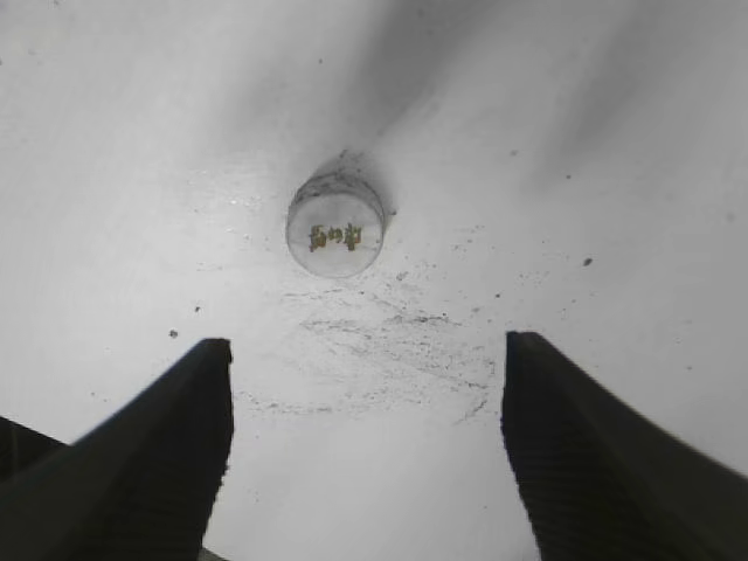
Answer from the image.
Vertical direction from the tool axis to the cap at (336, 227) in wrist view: Up.
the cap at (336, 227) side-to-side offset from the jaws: 9 millimeters left.
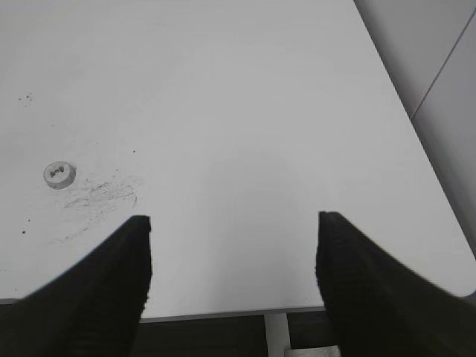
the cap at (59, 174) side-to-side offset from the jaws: 186 millimeters left.
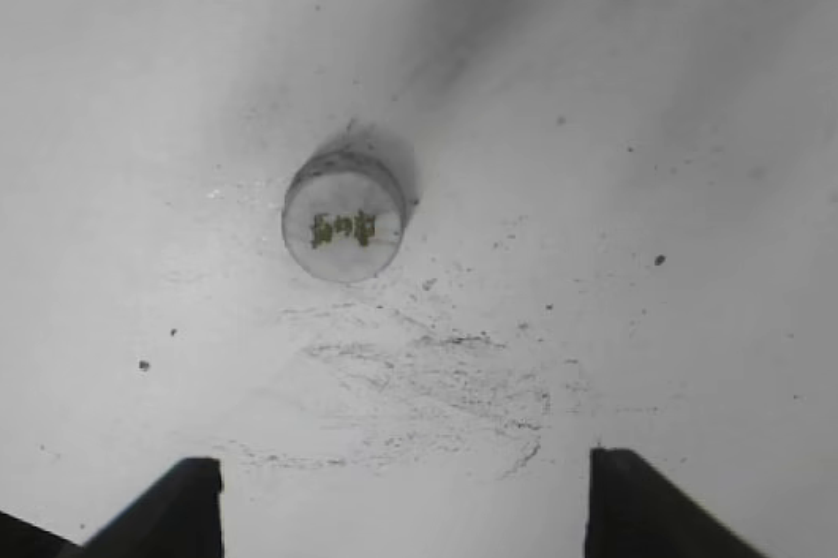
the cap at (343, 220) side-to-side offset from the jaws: 14 millimeters left.
